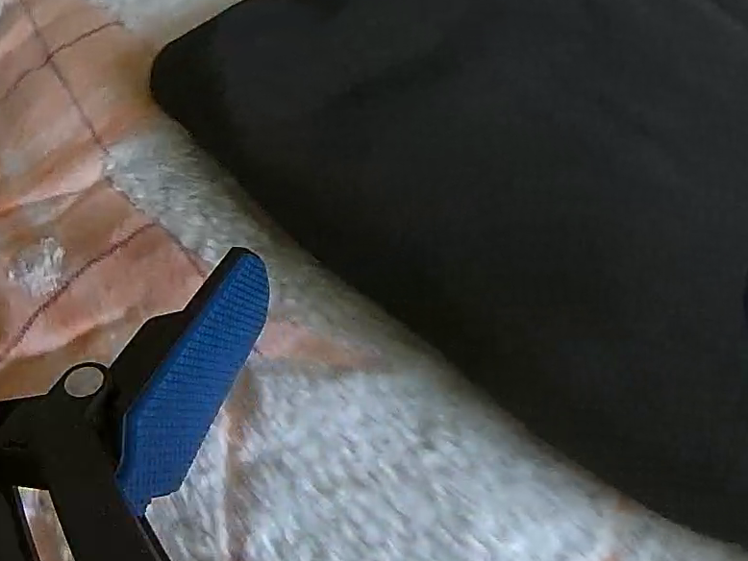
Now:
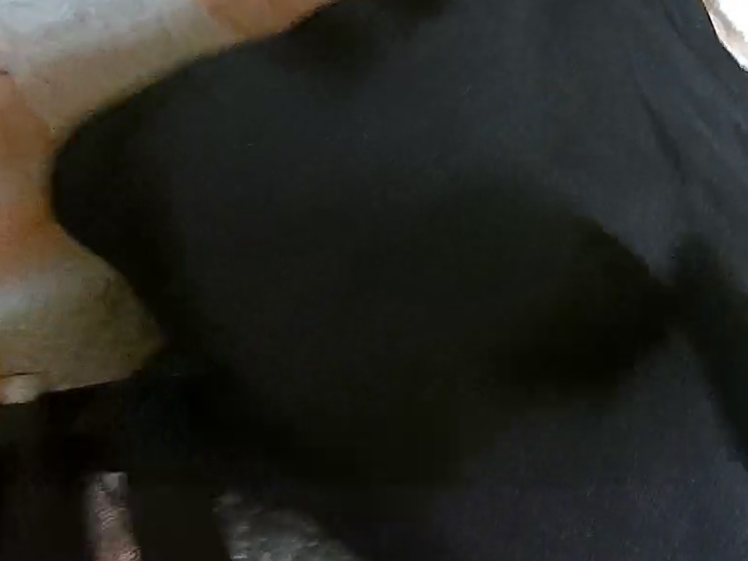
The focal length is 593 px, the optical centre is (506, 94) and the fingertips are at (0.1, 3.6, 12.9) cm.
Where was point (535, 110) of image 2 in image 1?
[503, 12]
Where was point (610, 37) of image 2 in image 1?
out of view
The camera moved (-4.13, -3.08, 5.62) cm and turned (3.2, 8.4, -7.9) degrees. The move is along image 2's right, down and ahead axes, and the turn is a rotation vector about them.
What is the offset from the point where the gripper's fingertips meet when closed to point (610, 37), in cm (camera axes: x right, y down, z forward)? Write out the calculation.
Match in image 1: out of view, so can't triangulate
Estimated depth ≈ 17.9 cm
Right of the camera = (x − centre x) × depth / focal length = (610 − 506) × 17.9 / 593 = 3.1 cm
Down from the camera = (y − centre y) × depth / focal length = (37 − 94) × 17.9 / 593 = -1.7 cm
Offset = (right, down, depth) − fingertips = (3.1, -1.7, 17.9) − (0.1, 3.6, 12.9) = (3.0, -5.3, 5.0) cm
If I closed now, would that point be between the fingertips? no
